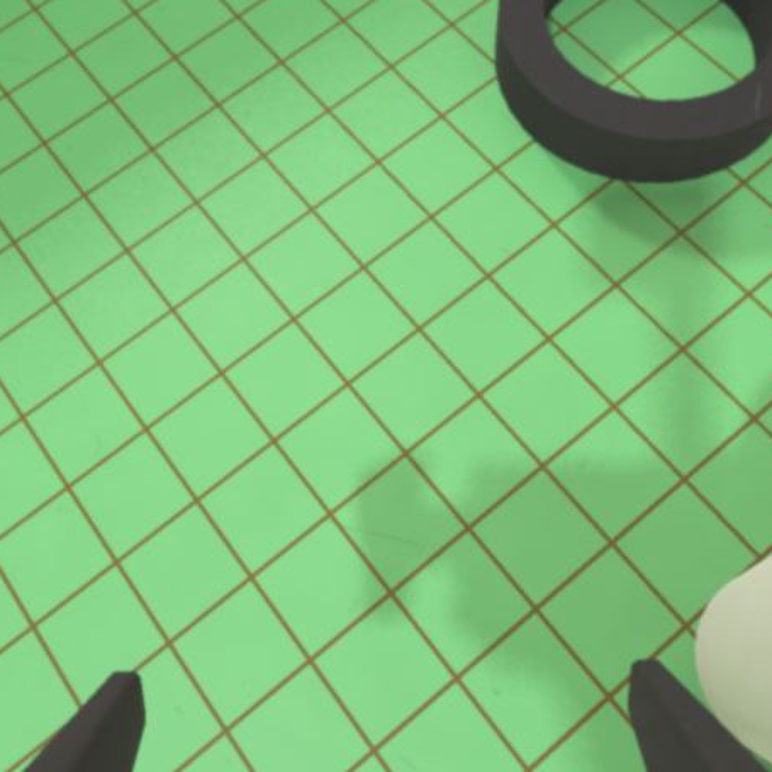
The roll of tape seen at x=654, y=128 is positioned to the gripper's right.
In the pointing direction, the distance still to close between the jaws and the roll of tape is 15.4 cm.
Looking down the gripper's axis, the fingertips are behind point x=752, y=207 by 16.1 cm.
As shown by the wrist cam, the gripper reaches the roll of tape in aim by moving up.
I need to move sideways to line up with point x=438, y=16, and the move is 2.2 cm right.
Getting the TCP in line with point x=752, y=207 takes 12.2 cm right and 5.2 cm up.
